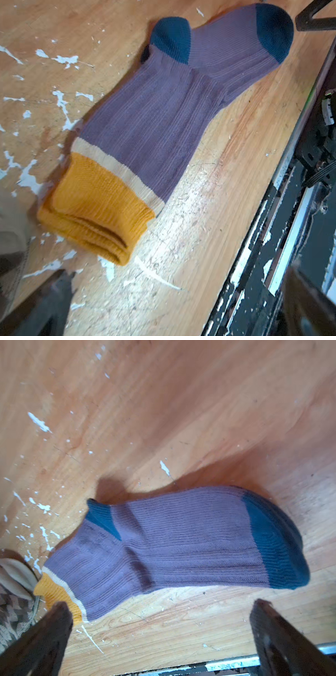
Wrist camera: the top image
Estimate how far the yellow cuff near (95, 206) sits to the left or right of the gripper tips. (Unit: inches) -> Left: 2.3 inches
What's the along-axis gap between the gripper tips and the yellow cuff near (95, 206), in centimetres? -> 8.0 centimetres
